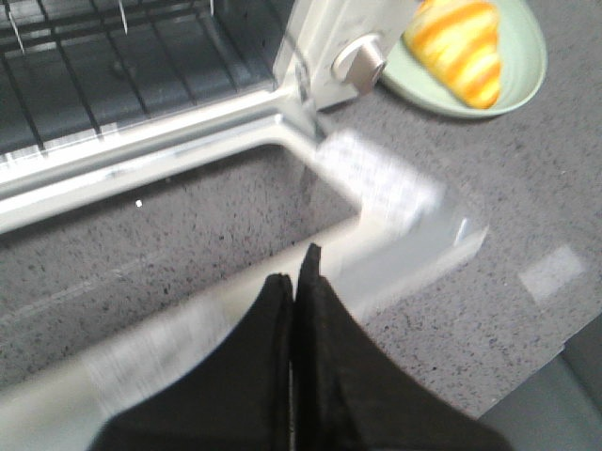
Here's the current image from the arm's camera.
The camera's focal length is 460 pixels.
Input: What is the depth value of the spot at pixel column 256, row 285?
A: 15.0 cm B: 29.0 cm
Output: B
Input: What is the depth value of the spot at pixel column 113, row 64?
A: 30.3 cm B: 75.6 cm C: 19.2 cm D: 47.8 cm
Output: A
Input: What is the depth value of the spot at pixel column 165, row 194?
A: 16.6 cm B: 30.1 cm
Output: B
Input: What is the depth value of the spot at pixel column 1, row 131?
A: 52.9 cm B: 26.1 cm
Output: B
